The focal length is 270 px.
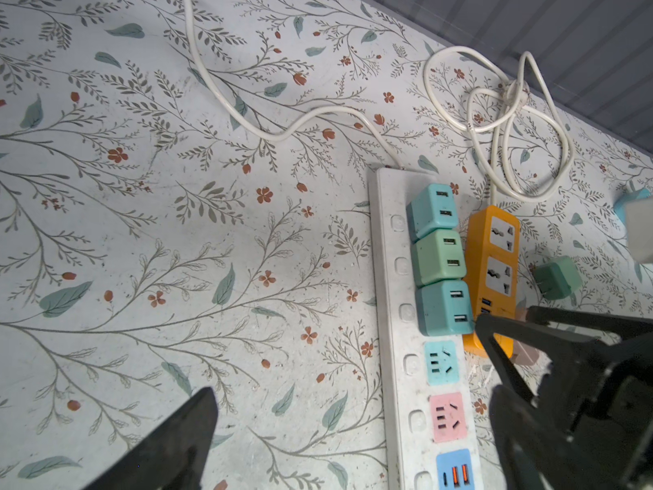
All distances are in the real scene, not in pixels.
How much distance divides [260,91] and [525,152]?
38.9cm

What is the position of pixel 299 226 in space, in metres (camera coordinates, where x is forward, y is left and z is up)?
(0.283, 0.026, 0.018)

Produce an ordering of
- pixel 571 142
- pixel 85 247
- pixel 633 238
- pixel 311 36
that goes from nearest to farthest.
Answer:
pixel 633 238 < pixel 85 247 < pixel 311 36 < pixel 571 142

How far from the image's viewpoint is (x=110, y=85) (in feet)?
0.918

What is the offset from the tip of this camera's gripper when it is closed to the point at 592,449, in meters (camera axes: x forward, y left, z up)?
(0.022, -0.116, -0.040)

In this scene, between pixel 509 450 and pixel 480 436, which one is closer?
pixel 509 450

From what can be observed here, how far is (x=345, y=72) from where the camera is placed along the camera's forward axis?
354mm

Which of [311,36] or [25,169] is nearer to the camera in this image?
[25,169]

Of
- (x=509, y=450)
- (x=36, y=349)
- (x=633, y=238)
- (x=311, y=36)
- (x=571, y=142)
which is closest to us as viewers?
(x=509, y=450)

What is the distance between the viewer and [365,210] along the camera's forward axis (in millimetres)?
306

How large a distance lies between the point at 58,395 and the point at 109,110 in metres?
0.224

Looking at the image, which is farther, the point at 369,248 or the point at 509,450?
the point at 369,248

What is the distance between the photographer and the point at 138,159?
0.267m

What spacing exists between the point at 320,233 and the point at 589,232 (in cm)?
42.1

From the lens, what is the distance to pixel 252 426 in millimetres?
228

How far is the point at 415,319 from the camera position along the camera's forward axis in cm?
25.2

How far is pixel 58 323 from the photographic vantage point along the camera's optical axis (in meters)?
0.221

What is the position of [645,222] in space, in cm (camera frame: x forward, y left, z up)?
(12.1, -15.8, 1.0)

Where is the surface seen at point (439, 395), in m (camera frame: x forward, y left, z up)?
(0.237, -0.101, -0.125)

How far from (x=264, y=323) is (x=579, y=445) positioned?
0.221 m

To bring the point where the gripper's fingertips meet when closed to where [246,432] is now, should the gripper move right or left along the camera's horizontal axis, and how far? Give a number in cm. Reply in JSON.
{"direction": "left", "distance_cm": 7.2}

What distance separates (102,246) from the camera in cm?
24.1

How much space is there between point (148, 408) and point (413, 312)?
8.76 inches

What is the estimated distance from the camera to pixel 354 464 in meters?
0.235

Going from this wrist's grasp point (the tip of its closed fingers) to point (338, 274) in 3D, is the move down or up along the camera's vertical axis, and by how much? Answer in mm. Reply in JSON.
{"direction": "up", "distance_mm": 22}

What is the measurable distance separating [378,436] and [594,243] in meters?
0.419

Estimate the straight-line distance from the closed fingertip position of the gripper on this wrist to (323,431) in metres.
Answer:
0.174
